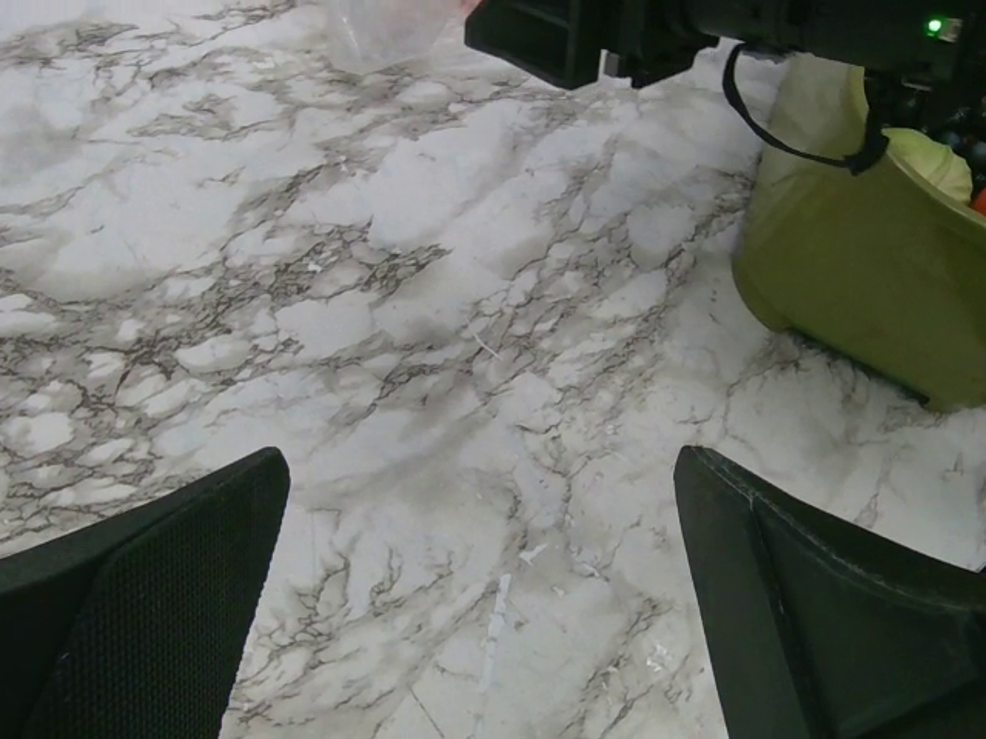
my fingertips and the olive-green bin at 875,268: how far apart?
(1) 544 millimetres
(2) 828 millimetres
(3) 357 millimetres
(3)

